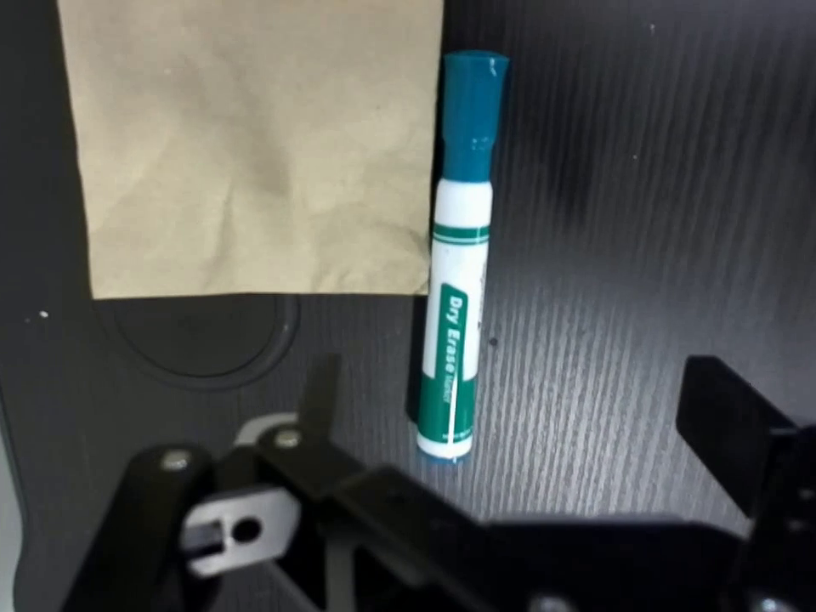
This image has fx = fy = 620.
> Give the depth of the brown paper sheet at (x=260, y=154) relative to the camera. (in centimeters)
19.3 centimeters
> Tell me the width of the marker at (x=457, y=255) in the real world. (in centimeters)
1.8 centimeters
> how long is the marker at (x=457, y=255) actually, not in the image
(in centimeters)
13.1 centimeters
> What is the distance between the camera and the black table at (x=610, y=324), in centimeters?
22.0 centimeters
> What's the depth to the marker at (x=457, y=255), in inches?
7.4 inches
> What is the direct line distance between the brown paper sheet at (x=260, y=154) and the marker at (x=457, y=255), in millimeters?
68 millimeters
